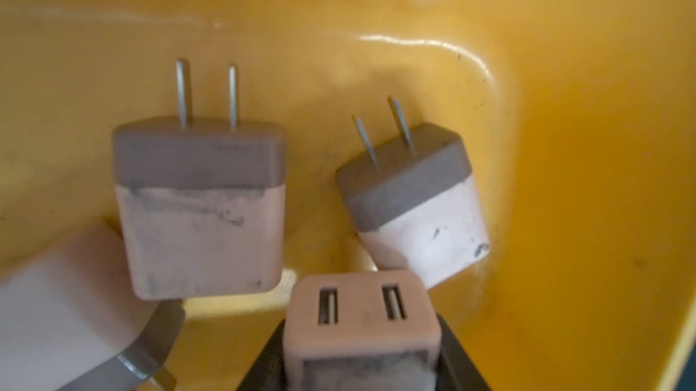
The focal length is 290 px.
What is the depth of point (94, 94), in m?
0.085
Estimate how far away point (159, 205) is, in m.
0.071
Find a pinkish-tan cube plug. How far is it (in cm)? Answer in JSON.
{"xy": [363, 333], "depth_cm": 6.7}
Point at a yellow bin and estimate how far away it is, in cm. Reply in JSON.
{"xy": [488, 6], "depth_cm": 8.3}
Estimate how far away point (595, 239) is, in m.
0.085
